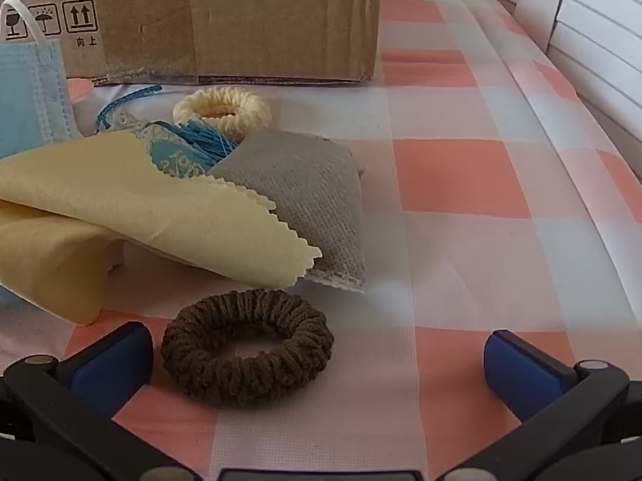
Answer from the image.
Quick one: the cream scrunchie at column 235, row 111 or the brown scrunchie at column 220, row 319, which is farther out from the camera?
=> the cream scrunchie
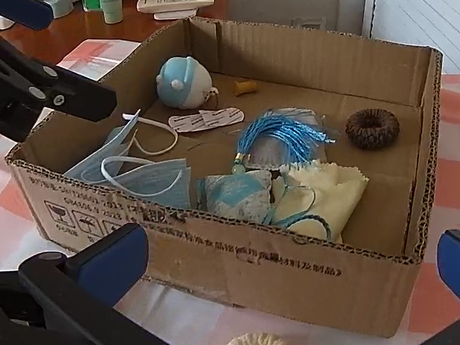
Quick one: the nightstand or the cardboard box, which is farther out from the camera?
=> the nightstand
